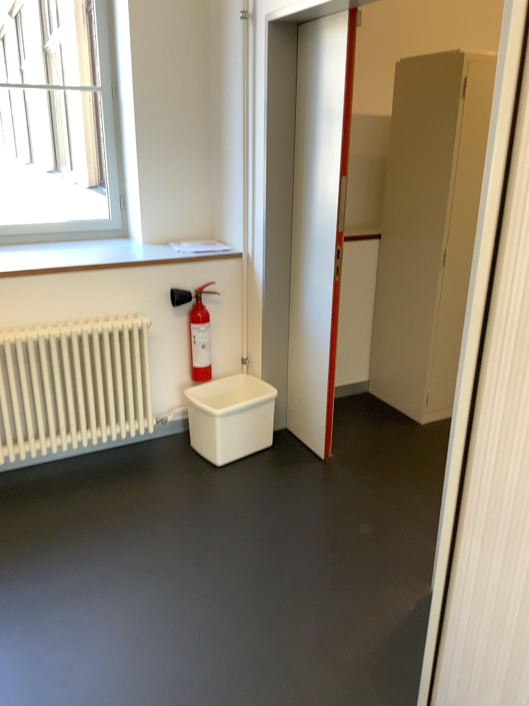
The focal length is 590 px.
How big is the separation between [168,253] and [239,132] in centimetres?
70

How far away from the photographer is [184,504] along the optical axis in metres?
2.58

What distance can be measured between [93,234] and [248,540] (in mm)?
1966

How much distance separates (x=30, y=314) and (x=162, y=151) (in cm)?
115

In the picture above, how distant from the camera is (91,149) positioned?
331cm

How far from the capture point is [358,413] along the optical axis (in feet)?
11.5

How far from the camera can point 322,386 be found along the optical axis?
9.56ft

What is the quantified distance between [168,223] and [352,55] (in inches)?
55.3

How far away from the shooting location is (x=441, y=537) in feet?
4.46

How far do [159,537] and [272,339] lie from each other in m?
1.14

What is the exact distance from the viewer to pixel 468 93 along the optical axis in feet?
9.05

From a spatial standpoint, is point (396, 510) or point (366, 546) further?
point (396, 510)

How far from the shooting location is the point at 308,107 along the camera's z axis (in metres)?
2.59

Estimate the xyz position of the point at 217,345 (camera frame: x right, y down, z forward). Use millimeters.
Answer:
(-248, -3, 3189)

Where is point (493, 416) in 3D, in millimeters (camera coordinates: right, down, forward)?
(447, 138, 1144)

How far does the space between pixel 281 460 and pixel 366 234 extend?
1531 mm

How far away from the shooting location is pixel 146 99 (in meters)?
3.05

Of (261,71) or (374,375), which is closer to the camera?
(261,71)

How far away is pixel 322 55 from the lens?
249 centimetres

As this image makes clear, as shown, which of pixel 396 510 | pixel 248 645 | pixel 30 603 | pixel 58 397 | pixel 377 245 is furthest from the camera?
pixel 377 245

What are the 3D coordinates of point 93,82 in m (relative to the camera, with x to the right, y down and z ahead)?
(-0.93, -1.43, 3.20)

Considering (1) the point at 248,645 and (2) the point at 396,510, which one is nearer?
(1) the point at 248,645

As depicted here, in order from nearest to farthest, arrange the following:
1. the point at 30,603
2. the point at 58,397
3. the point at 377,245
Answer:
1. the point at 30,603
2. the point at 58,397
3. the point at 377,245
